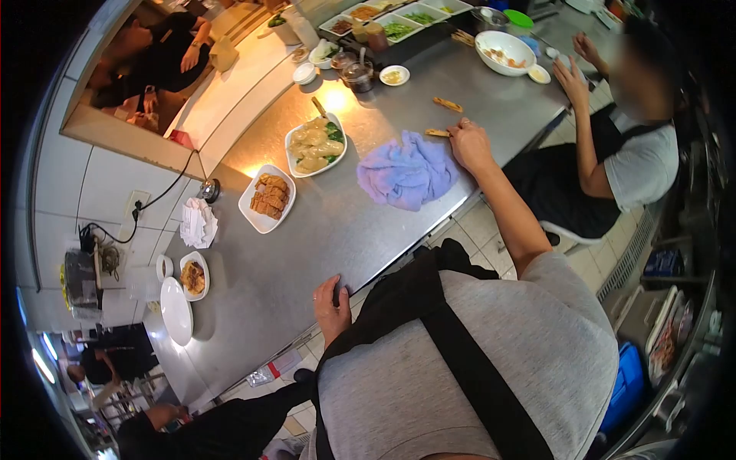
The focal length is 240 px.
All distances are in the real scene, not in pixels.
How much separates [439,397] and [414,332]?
77 mm

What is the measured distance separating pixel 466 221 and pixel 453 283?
3.519 ft

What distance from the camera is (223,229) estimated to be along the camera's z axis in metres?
0.643

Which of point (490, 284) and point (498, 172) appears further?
point (498, 172)

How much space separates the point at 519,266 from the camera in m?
0.352

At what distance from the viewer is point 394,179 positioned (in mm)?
459

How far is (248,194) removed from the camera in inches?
20.69

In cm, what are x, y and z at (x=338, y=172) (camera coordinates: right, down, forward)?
(-8.7, -16.2, 52.7)

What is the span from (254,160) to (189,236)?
308 mm

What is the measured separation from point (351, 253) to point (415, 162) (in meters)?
0.235

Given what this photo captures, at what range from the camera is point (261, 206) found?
0.501 meters

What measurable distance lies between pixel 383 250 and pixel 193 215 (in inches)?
21.99

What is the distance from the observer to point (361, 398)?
0.639ft

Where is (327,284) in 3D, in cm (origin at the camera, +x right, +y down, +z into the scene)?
(-9.8, 8.5, 46.9)

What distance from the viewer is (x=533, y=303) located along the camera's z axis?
17.9 centimetres

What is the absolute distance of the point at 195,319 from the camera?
2.002 ft

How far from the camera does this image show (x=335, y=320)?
430mm

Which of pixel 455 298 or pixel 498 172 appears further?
pixel 498 172

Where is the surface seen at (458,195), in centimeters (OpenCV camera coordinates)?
(17.2, -9.7, 46.3)

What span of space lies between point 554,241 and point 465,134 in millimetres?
852

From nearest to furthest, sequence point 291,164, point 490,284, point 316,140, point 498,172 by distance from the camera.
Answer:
point 490,284, point 498,172, point 316,140, point 291,164

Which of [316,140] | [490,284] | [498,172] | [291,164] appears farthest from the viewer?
[291,164]
